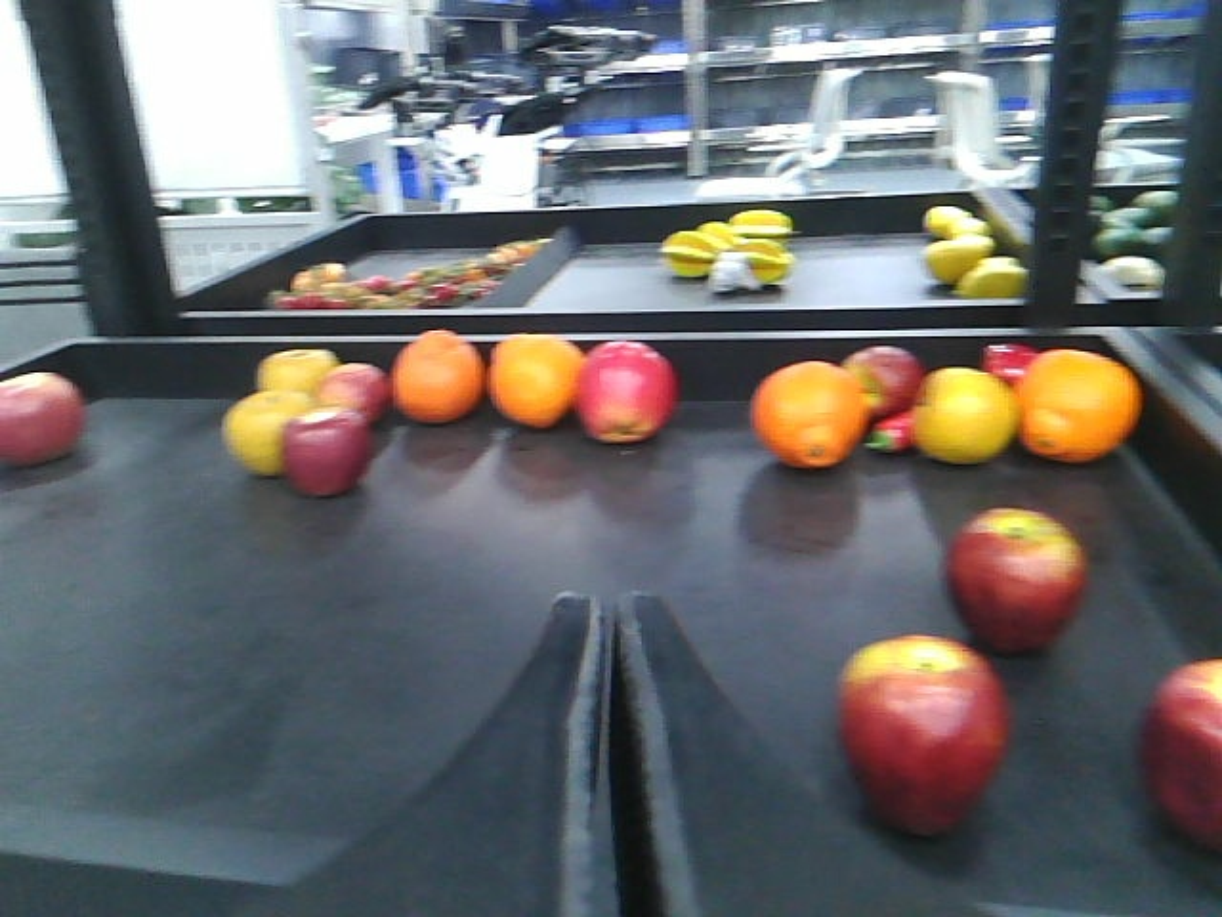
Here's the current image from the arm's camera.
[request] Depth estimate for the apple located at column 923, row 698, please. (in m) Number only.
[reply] 0.417
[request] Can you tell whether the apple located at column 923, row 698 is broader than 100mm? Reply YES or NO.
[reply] NO
